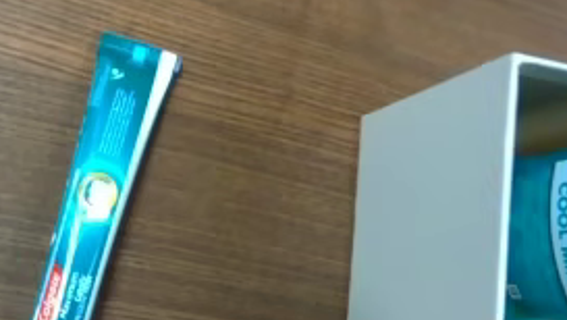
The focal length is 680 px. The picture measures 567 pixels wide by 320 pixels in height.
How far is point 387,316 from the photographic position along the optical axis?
0.878ft

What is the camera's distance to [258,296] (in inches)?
11.28

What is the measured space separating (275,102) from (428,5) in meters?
0.099

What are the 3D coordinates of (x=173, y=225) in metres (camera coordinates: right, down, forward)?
(-0.046, 0.027, 0.277)

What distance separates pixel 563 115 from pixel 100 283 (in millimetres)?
197

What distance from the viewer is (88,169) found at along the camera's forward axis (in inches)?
9.97

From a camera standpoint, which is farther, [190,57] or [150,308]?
[190,57]

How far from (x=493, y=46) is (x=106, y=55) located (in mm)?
196

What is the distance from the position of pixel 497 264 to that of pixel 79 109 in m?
0.168

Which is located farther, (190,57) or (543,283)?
(190,57)

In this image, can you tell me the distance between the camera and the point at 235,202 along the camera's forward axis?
11.40 inches

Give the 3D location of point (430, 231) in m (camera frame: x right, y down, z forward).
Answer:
(0.053, 0.026, 0.249)

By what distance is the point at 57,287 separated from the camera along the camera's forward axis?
0.780ft

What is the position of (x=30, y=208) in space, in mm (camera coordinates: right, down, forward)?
(-100, 19, 257)

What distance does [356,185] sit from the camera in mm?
312

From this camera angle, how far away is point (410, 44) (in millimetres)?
336

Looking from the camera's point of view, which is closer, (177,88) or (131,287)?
(131,287)

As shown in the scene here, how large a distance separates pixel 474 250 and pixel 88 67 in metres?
0.166

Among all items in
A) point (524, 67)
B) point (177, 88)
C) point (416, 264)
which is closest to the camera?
point (524, 67)

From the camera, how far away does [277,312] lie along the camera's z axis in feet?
0.946

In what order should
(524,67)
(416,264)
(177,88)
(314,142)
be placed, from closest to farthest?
(524,67) < (416,264) < (177,88) < (314,142)

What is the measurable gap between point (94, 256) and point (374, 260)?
0.115m

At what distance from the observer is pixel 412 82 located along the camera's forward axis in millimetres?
333
